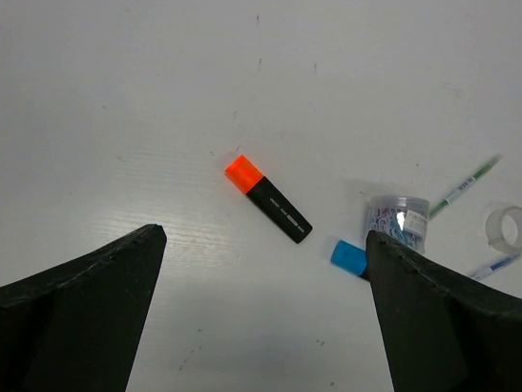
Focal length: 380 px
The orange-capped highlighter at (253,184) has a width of 3 centimetres.
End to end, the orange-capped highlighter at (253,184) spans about 10 centimetres.
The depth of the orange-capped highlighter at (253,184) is 37 centimetres.
